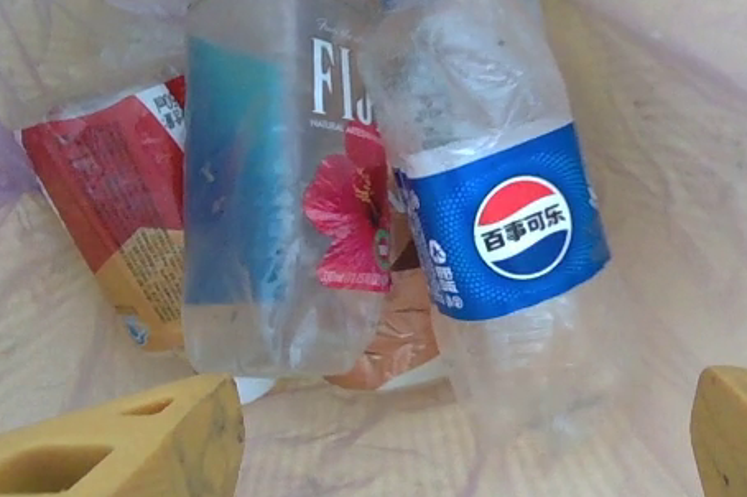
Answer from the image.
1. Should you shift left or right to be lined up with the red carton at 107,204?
Easy: left.
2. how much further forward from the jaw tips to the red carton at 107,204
Close to 113 mm.
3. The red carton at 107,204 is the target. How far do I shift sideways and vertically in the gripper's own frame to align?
Move 116 mm to the left and 31 mm down.
